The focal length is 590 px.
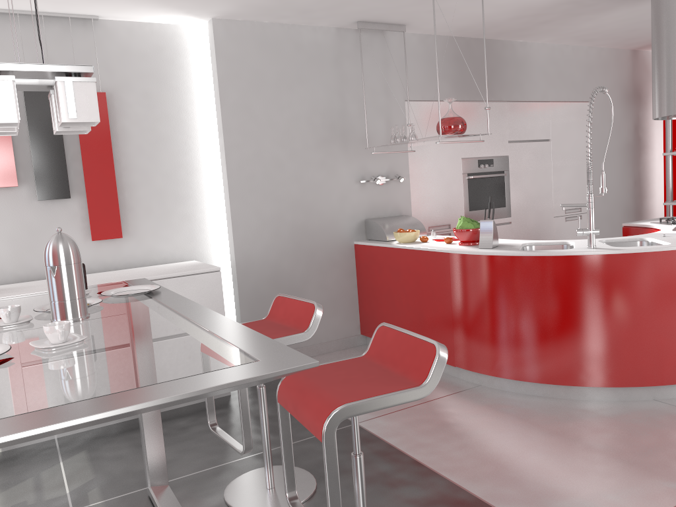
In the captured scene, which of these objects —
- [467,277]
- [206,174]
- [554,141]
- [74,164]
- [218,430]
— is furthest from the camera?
[554,141]

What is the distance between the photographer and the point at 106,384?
1130mm

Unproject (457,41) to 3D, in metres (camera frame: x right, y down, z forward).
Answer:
(1.08, -1.91, 5.27)

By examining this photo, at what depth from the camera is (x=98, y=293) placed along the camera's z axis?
2.25 meters

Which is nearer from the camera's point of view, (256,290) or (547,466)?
(547,466)

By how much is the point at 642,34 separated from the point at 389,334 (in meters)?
5.28

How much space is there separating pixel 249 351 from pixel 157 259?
3213 millimetres

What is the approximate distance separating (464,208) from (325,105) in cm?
167

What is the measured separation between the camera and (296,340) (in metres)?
2.47

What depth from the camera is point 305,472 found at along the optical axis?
278cm

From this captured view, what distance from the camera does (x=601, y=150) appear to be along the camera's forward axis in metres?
6.34

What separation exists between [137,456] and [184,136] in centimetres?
229

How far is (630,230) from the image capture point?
15.2 ft

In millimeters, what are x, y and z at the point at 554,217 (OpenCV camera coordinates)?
(2238, -371, 6041)

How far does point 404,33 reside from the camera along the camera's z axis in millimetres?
4753

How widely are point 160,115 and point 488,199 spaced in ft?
10.0

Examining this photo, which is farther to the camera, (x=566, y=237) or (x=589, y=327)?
(x=566, y=237)

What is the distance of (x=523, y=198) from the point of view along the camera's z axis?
5797mm

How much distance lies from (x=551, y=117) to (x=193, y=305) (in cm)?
506

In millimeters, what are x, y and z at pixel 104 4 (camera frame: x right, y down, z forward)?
(-1480, -1580, 3712)

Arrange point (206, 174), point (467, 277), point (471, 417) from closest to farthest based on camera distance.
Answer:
point (471, 417) < point (467, 277) < point (206, 174)

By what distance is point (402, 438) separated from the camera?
3100 millimetres

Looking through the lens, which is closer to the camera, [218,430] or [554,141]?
[218,430]
